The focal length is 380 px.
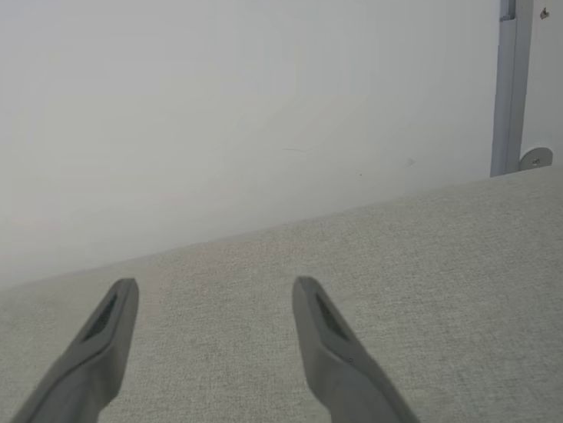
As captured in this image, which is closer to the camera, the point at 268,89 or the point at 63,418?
the point at 63,418

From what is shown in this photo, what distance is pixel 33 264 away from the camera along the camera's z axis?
0.61 metres

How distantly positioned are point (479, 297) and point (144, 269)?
29.9cm

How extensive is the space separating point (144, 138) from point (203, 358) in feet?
1.15

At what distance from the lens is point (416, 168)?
59.2 centimetres

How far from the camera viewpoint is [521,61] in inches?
22.22

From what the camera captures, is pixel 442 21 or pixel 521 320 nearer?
pixel 521 320

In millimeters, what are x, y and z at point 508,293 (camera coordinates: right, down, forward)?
(148, 55, 279)

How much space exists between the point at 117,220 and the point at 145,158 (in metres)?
0.12

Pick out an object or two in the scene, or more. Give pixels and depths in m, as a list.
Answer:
- post (510, 62): 0.544 m

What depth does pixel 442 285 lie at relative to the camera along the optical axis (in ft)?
0.97

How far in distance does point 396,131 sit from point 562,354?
0.37 meters

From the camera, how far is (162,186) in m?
0.56

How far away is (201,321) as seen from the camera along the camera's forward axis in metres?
0.31

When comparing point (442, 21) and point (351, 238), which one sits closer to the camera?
point (351, 238)

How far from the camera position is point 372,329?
27.4 centimetres

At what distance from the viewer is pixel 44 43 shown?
435mm

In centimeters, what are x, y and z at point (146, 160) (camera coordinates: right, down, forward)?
(-19.7, -7.5, 53.3)
